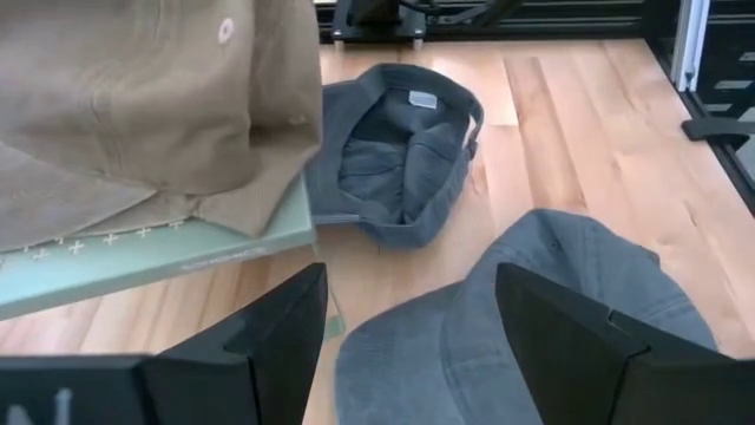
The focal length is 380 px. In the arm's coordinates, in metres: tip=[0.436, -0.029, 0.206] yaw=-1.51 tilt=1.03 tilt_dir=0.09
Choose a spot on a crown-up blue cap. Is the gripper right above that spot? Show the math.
Crown-up blue cap: pixel (474, 333)
Where the gripper would land: (409, 410)
Offset right in the image ~ 0.045 m
Offset up in the image ~ 0.043 m
Image right, in the arm's axes = (cos(yaw), sin(yaw)) = (cos(-1.51), sin(-1.51)) = (0.061, -0.998)
Image up, in the arm's axes = (-sin(yaw), cos(yaw)) = (0.998, 0.061)
Move = offset right * image right + offset up * image up = 0.045 * (0.061, -0.998) + 0.043 * (0.998, 0.061) = (0.046, -0.042) m
Goal = tip + move = (0.436, -0.029) + (0.046, -0.042) = (0.482, -0.071) m
Length of the move = sqrt(0.046**2 + (-0.042)**2) = 0.062 m
Lined up (within 0.02 m)? 0.062 >= 0.02, so no
